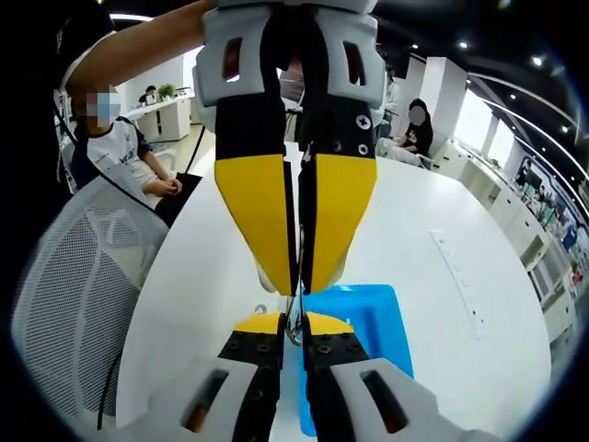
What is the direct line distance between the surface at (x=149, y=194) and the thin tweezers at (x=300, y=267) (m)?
0.895 m

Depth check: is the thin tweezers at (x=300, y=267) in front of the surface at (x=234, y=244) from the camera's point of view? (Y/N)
Y

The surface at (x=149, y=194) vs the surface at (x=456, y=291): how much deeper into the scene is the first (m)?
0.396 m

